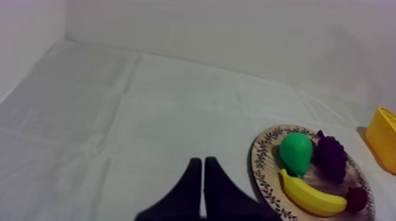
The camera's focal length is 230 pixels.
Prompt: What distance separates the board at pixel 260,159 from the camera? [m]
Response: 0.403 m.

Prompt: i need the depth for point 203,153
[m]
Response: 0.393 m.

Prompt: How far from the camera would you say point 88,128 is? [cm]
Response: 36.3 cm.

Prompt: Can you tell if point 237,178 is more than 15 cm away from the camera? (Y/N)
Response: Y.

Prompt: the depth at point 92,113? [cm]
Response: 39.5 cm.

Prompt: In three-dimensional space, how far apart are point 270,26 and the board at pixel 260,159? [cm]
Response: 42.9 cm.

